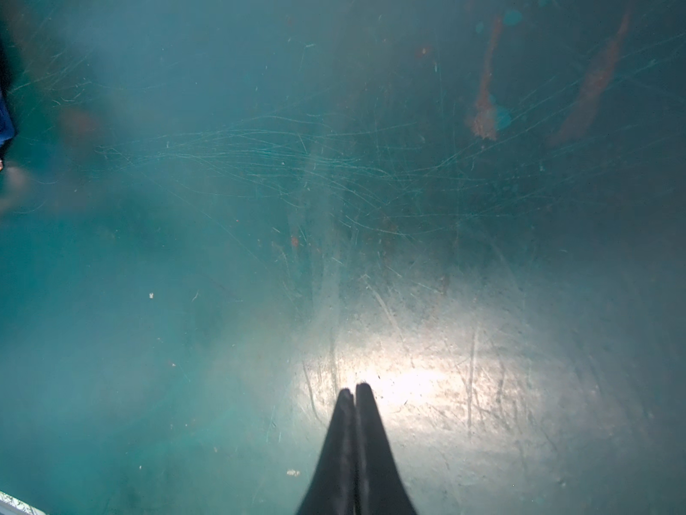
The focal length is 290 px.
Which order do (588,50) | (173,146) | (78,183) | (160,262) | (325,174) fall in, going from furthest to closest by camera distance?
(78,183)
(160,262)
(173,146)
(325,174)
(588,50)

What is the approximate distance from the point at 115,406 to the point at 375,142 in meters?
0.360

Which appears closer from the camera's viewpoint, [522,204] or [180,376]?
[522,204]

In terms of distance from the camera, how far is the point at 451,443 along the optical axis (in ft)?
0.569

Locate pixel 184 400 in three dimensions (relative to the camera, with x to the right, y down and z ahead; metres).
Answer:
(-0.141, 0.118, 0.267)

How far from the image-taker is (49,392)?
1.216 feet

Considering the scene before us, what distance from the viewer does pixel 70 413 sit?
1.163 ft

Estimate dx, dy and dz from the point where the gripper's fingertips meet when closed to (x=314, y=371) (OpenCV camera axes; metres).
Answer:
(-0.020, 0.029, 0.109)

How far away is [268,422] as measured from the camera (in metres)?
0.229

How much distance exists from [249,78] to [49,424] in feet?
1.528

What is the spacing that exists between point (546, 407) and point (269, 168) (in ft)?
0.692

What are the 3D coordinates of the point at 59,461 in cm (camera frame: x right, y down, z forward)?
(-34.8, 23.4, 37.7)

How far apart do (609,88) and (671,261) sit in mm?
77

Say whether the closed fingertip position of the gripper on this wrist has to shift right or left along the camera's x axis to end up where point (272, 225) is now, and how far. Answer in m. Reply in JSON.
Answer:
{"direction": "left", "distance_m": 0.051}

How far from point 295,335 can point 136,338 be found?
0.603ft

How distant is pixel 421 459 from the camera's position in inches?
7.16

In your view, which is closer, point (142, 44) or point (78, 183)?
point (142, 44)

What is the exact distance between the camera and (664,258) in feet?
0.409

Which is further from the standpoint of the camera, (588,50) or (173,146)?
(173,146)

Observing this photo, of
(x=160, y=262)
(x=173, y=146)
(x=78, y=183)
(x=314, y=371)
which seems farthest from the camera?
(x=78, y=183)

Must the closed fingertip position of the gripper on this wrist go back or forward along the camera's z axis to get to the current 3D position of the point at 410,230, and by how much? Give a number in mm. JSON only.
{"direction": "forward", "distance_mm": 71}

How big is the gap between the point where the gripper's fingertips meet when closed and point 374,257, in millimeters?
95

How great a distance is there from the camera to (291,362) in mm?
214

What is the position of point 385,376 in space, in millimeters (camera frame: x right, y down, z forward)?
(27, 69, 185)

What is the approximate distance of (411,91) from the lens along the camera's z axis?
0.158 meters

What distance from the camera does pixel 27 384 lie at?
15.50 inches

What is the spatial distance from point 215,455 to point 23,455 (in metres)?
0.378
